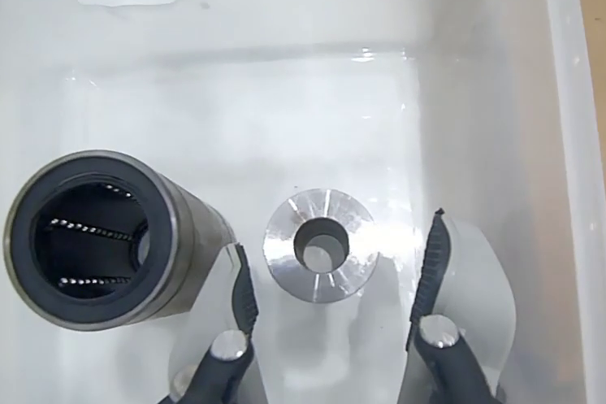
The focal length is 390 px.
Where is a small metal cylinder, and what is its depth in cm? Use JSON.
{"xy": [106, 242], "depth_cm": 14.5}
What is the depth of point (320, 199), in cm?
13.1
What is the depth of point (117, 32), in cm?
16.5
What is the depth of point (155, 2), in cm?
14.9
